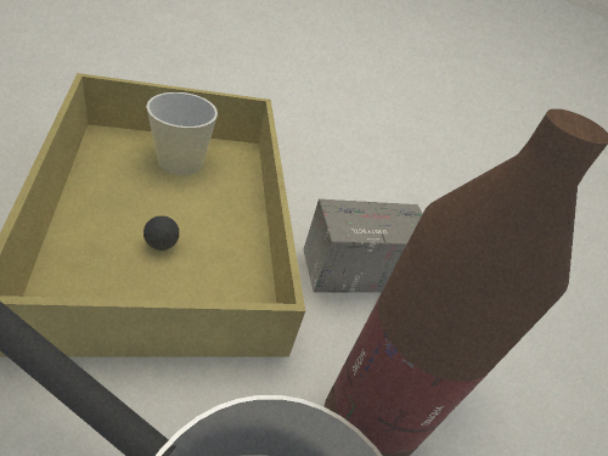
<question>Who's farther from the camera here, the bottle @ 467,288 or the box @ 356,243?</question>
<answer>The box.</answer>
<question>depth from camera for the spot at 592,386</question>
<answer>50.3 centimeters.</answer>
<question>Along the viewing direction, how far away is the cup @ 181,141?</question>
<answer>56.8 centimeters.</answer>
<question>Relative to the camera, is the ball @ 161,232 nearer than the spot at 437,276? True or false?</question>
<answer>False.</answer>
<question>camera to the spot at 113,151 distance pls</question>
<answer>61.9 centimeters.</answer>
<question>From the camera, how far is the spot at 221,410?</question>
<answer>30.0 centimeters.</answer>
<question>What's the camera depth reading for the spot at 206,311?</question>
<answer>38.0 centimeters.</answer>
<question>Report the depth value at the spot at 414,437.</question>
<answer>33.8 centimeters.</answer>
